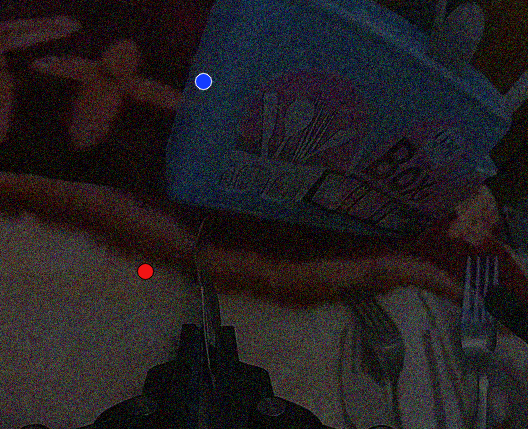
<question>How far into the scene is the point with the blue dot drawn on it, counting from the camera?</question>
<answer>That's 5.5 in.</answer>
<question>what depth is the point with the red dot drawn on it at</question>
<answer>Estimated at 5.2 in.</answer>
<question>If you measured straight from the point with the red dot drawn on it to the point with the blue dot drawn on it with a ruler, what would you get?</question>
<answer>Approximately 3.2 in.</answer>
